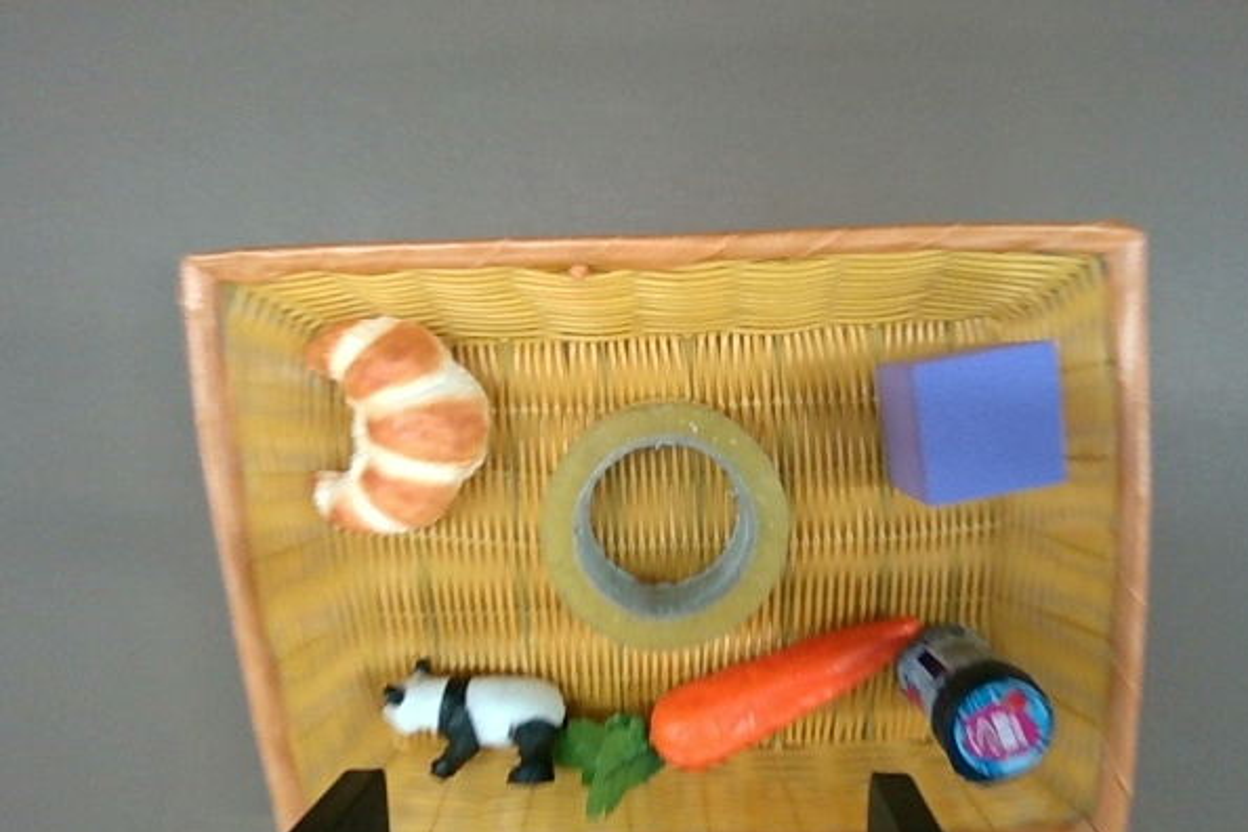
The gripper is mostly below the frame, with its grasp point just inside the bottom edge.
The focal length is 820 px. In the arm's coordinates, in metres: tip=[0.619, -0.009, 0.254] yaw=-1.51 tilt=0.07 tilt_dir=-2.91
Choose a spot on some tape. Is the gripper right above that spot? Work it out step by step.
Tape: pixel (646, 614)
Where the gripper would land: (653, 560)
Error right in the image ≈ -0.003 m
Error up in the image ≈ -0.015 m
Image right, in the arm's axes = (cos(yaw), sin(yaw)) = (cos(-1.51), sin(-1.51)) = (0.061, -0.998)
Image up, in the arm's axes = (-sin(yaw), cos(yaw)) = (0.998, 0.061)
Move = error right × image right + error up × image up = -0.003 × (0.061, -0.998) + (-0.015) × (0.998, 0.061) = (-0.015, 0.002) m
New position = tip + move = (0.619, -0.009) + (-0.015, 0.002) = (0.604, -0.007) m
Distance to move = √((-0.015)² + 0.002²) = 0.015 m
Lined up (within 0.02 m)? 0.015 < 0.02, so yes
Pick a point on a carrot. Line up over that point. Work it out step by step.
Carrot: pixel (721, 713)
Where the gripper would land: (653, 560)
Error right in the image ≈ 0.032 m
Error up in the image ≈ -0.069 m
Image right, in the arm's axes = (cos(yaw), sin(yaw)) = (cos(-1.51), sin(-1.51)) = (0.061, -0.998)
Image up, in the arm's axes = (-sin(yaw), cos(yaw)) = (0.998, 0.061)
Move = error right × image right + error up × image up = 0.032 × (0.061, -0.998) + (-0.069) × (0.998, 0.061) = (-0.067, -0.036) m
New position = tip + move = (0.619, -0.009) + (-0.067, -0.036) = (0.552, -0.045) m
Distance to move = √((-0.067)² + (-0.036)²) = 0.076 m
Lined up before the move (within 0.02 m)? 0.076 ≥ 0.02, so no
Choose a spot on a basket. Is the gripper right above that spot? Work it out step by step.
Basket: pixel (767, 326)
Where the gripper would land: (653, 560)
Error right in the image ≈ 0.057 m
Error up in the image ≈ 0.114 m
Image right, in the arm's axes = (cos(yaw), sin(yaw)) = (cos(-1.51), sin(-1.51)) = (0.061, -0.998)
Image up, in the arm's axes = (-sin(yaw), cos(yaw)) = (0.998, 0.061)
Move = error right × image right + error up × image up = 0.057 × (0.061, -0.998) + 0.114 × (0.998, 0.061) = (0.117, -0.050) m
New position = tip + move = (0.619, -0.009) + (0.117, -0.050) = (0.736, -0.059) m
Distance to move = √(0.117² + (-0.050)²) = 0.127 m
Lined up (within 0.02 m)? 0.127 ≥ 0.02, so no
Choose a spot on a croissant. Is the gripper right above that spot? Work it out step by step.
Croissant: pixel (417, 404)
Where the gripper would land: (653, 560)
Error right in the image ≈ -0.099 m
Error up in the image ≈ 0.081 m
Image right, in the arm's axes = (cos(yaw), sin(yaw)) = (cos(-1.51), sin(-1.51)) = (0.061, -0.998)
Image up, in the arm's axes = (-sin(yaw), cos(yaw)) = (0.998, 0.061)
Move = error right × image right + error up × image up = -0.099 × (0.061, -0.998) + 0.081 × (0.998, 0.061) = (0.075, 0.104) m
New position = tip + move = (0.619, -0.009) + (0.075, 0.104) = (0.694, 0.095) m
Distance to move = √(0.075² + 0.104²) = 0.128 m
Lined up (within 0.02 m)? 0.128 ≥ 0.02, so no
